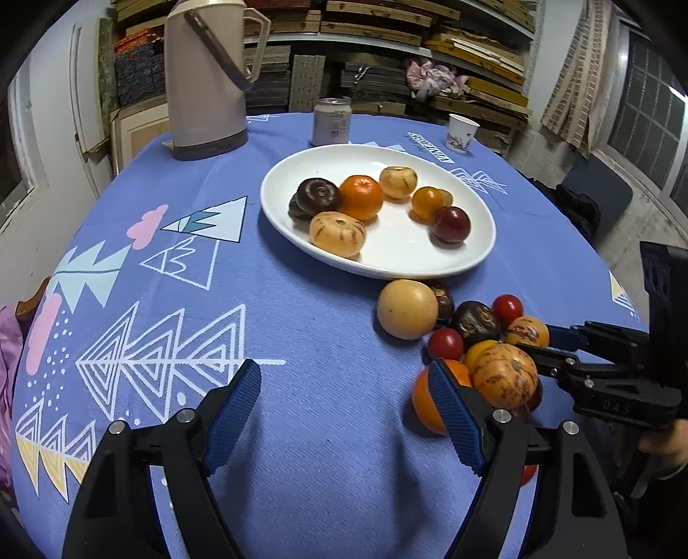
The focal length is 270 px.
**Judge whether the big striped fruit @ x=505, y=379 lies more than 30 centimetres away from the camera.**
No

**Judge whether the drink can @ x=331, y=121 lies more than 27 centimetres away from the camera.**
Yes

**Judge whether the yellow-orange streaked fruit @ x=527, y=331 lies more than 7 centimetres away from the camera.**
Yes

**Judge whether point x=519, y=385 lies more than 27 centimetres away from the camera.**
No

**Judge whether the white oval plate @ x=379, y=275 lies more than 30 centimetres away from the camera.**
No

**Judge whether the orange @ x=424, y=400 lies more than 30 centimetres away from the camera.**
No

